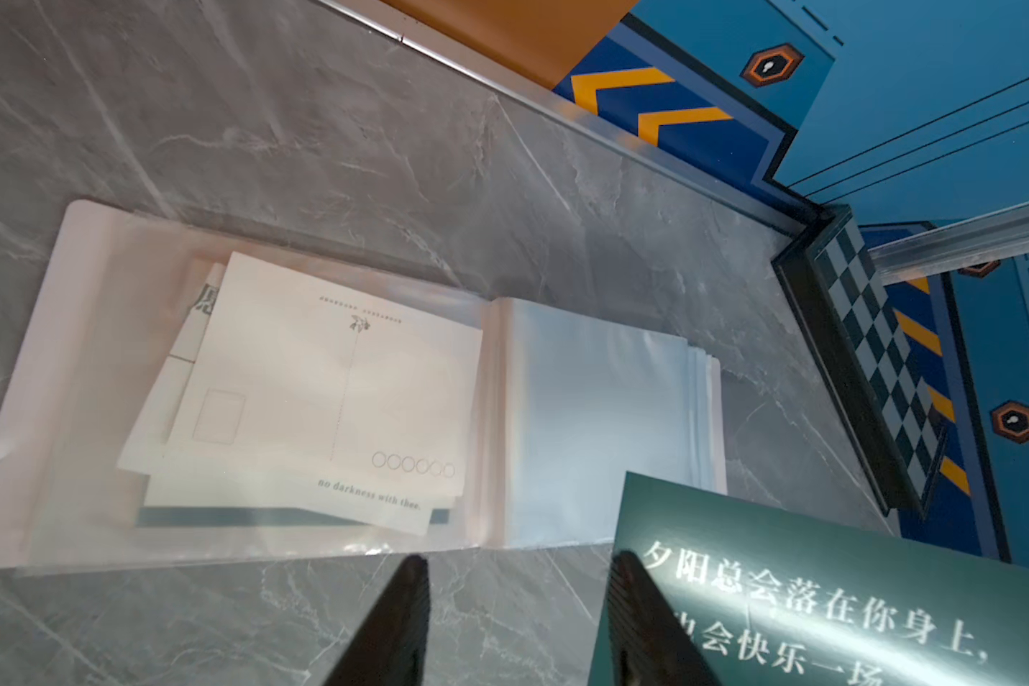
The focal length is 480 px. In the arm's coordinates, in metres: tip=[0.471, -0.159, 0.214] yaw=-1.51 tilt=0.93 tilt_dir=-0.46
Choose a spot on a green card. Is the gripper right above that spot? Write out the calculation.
Green card: pixel (848, 630)
Going straight down, the gripper lands at: (321, 510)
Offset right in the picture ≈ 0.141 m
Offset up in the picture ≈ -0.033 m
Picture right, in the arm's axes = (cos(yaw), sin(yaw)) = (cos(-1.51), sin(-1.51)) = (0.061, -0.998)
Picture up, in the arm's axes = (-sin(yaw), cos(yaw)) = (0.998, 0.061)
Move = offset right × picture right + offset up × picture up = 0.141 × (0.061, -0.998) + (-0.033) × (0.998, 0.061) = (-0.024, -0.143) m
Goal = tip + move = (0.471, -0.159) + (-0.024, -0.143) = (0.447, -0.302) m
Length of the move = √((-0.024)² + (-0.143)²) = 0.145 m
Lined up (within 0.02 m)? 0.145 ≥ 0.02, so no
